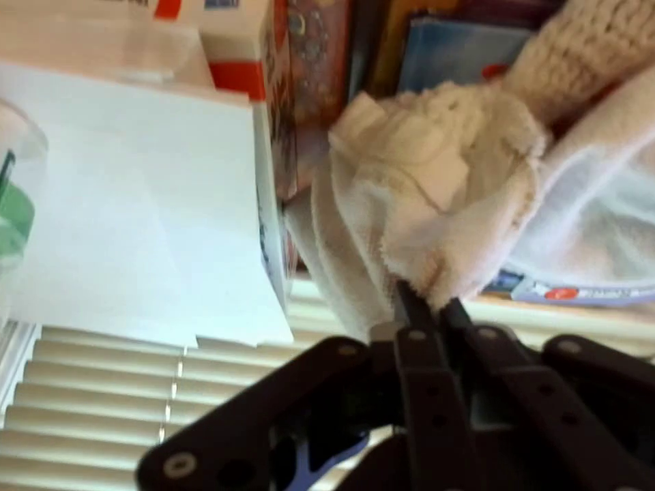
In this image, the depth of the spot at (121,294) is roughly 36 centimetres.
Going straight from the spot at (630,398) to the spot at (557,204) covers 12 centimetres.
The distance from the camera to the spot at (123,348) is 45 centimetres.
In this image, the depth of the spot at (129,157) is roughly 21 centimetres.
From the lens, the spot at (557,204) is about 21 centimetres away.
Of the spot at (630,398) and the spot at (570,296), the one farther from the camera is the spot at (570,296).
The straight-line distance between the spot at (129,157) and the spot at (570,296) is 33 centimetres.
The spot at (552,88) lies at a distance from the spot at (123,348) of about 41 centimetres.
